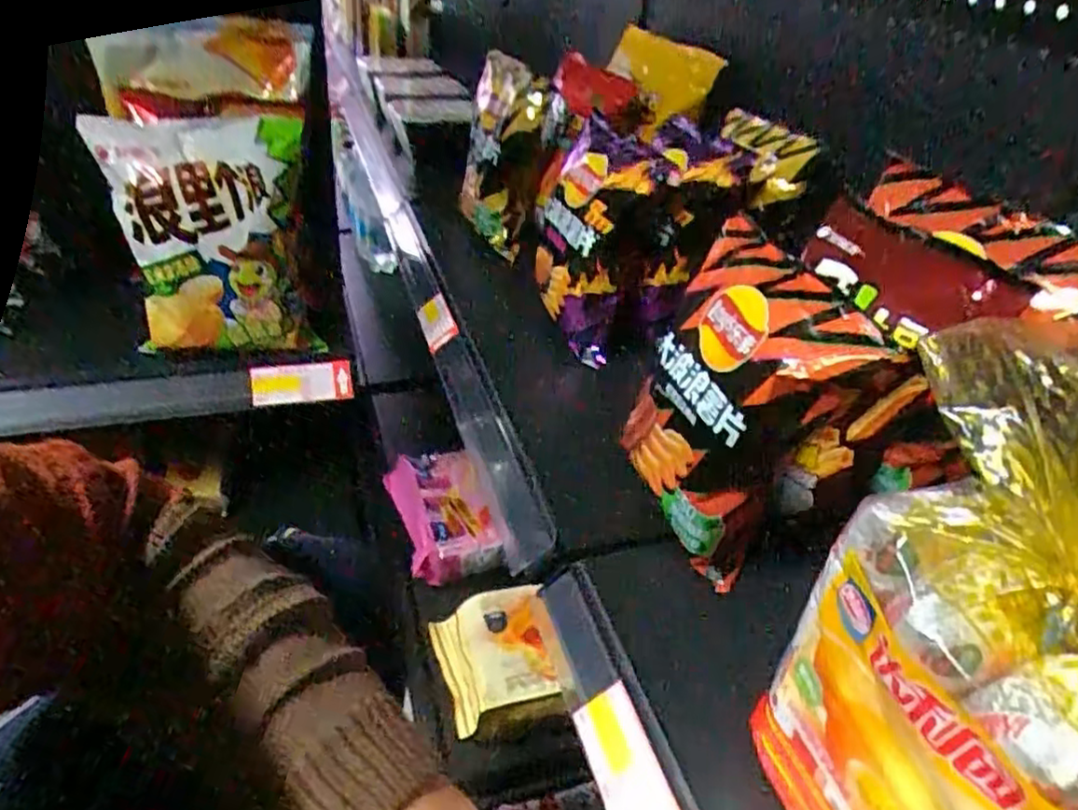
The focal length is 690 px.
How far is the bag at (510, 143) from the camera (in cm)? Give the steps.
Endpoints: (522, 61), (495, 251)
True size: about 26.1 cm
Apparent size = sqrt((522 - 495)^2 + (251 - 61)^2) = 192 px
Distance from the camera = focal length * true size / apparent size = 690 * 26.1 / 192 = 93.8 cm
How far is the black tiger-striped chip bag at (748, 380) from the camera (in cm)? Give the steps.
Endpoints: (867, 315), (679, 543)
True size: about 20.6 cm
Apparent size = sqrt((867 - 679)^2 + (543 - 315)^2) = 296 px
Distance from the camera = focal length * true size / apparent size = 690 * 20.6 / 296 = 48.0 cm
